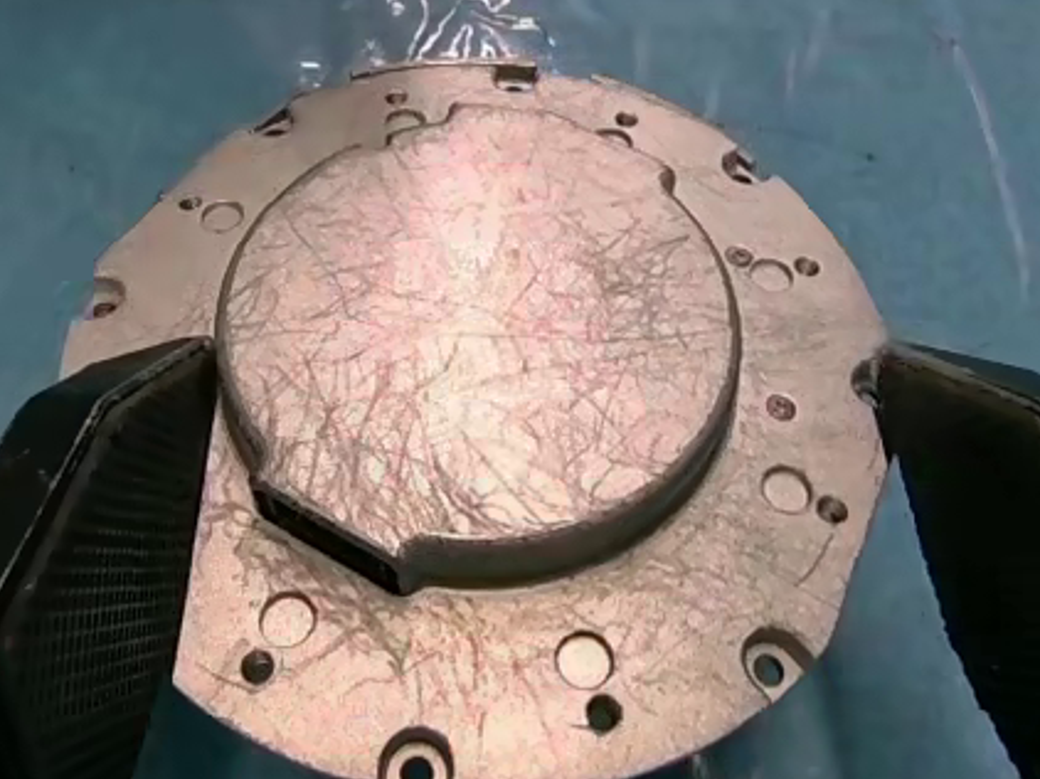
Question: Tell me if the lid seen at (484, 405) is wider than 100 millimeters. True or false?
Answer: false

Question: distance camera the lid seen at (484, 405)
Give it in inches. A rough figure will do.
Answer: I'd estimate 4 inches.

